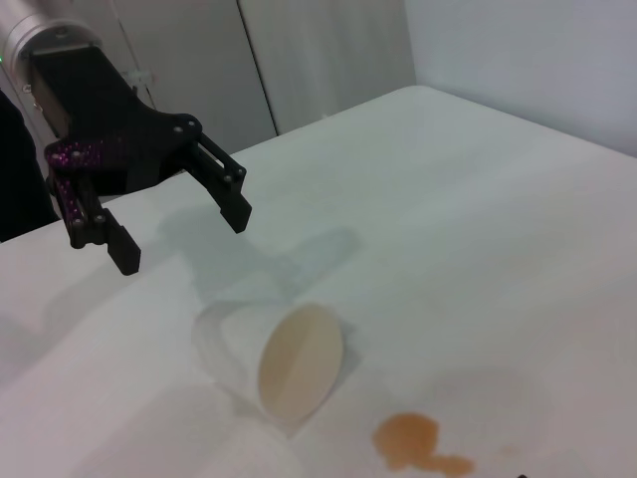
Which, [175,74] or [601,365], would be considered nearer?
[601,365]

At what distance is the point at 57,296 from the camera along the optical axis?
576mm

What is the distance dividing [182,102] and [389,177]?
3.836 feet

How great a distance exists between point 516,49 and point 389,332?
0.39m

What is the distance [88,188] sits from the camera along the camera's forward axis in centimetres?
31.8

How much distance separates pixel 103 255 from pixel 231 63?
3.774 ft

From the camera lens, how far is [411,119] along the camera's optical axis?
0.76m

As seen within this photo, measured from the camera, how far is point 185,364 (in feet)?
1.49

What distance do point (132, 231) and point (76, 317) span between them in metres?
0.14

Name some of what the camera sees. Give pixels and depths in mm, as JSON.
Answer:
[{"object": "translucent cup", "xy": [283, 363], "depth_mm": 433}]

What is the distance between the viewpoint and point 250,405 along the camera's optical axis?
1.329ft

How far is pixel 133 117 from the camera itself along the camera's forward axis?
345 millimetres

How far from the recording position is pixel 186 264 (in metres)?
0.58

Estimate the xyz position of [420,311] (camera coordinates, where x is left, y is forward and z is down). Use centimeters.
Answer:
(-7.1, 45.1, 5.3)

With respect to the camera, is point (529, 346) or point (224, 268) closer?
point (529, 346)

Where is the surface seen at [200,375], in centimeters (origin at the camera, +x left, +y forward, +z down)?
(9.1, 44.0, 9.9)

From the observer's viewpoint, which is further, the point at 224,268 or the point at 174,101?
the point at 174,101

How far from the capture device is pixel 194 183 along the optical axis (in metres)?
0.73
